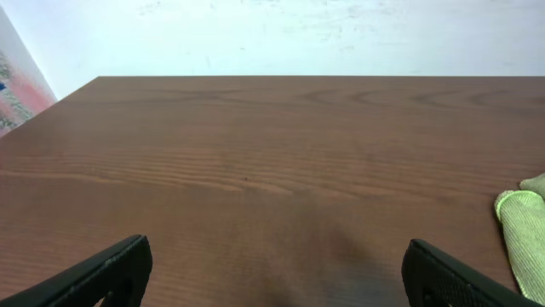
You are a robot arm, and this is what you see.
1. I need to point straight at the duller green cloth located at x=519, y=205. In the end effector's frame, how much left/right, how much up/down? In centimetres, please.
24.4 cm to the right, then 9.3 cm down
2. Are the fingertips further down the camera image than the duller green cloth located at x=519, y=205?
Yes
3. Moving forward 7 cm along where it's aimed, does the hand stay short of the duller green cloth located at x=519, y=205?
Yes
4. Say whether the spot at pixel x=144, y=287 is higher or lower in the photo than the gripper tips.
Lower
